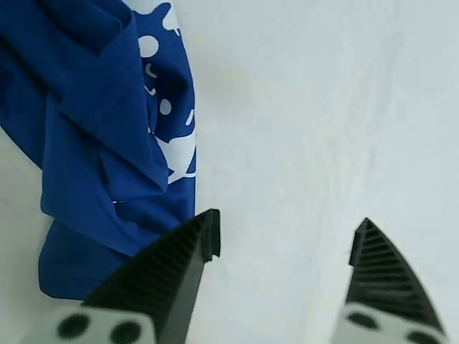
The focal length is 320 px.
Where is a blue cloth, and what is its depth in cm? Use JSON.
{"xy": [97, 107], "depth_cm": 14.3}
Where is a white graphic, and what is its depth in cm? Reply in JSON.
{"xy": [148, 44], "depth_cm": 15.4}
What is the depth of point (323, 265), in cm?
22.8
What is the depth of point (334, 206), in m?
0.212
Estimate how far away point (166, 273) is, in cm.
9.4
